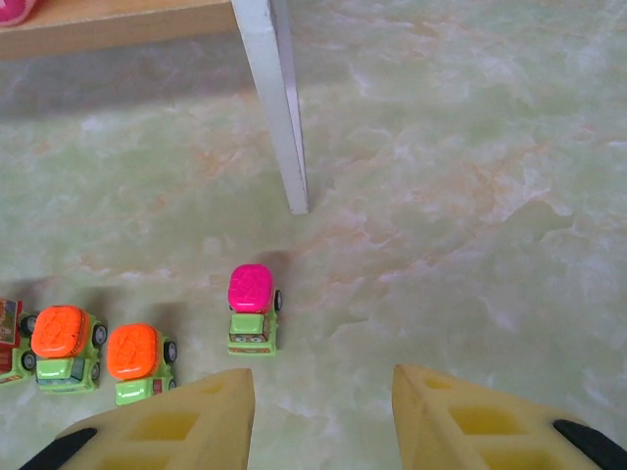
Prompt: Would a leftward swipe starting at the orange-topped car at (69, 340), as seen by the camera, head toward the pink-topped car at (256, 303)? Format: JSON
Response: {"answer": "no"}

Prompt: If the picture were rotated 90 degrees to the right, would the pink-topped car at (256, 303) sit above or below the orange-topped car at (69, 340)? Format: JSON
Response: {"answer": "below"}

